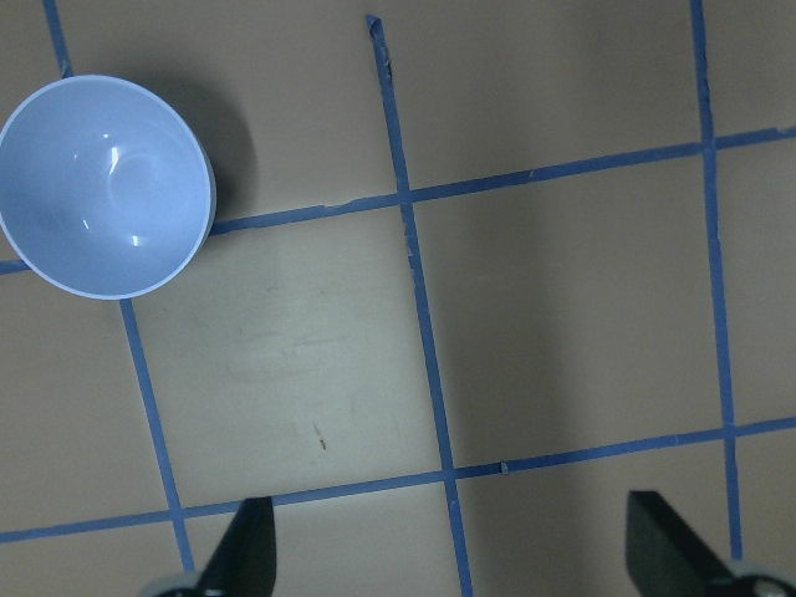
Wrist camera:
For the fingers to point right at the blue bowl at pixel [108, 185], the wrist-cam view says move up.
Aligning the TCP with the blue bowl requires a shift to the left.
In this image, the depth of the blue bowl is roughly eighteen inches.
